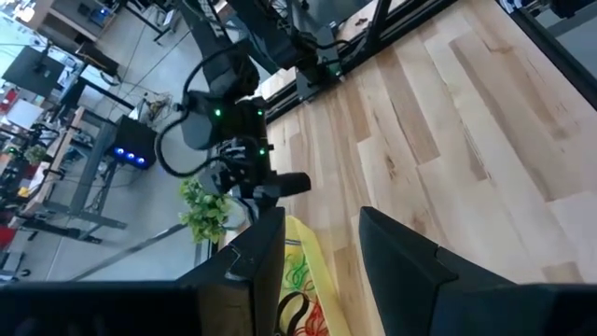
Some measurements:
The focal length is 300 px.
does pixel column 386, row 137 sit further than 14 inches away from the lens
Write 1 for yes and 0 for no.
1
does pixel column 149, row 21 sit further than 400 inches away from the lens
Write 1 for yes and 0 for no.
0
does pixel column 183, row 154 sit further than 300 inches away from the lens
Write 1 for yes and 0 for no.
0
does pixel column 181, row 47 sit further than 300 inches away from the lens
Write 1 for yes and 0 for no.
0
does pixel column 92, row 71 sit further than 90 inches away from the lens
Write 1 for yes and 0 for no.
1
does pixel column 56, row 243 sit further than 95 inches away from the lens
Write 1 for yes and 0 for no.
1
